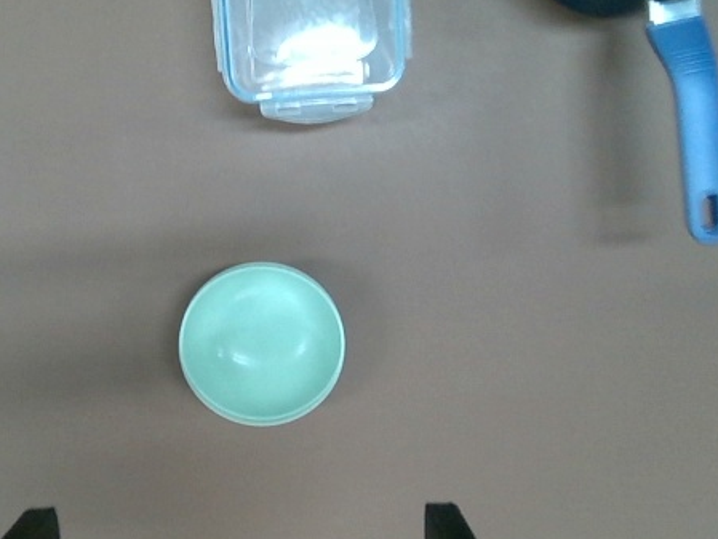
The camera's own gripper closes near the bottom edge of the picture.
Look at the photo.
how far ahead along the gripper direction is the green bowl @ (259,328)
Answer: Still 0.379 m.
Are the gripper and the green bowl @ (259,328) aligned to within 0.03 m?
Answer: Yes
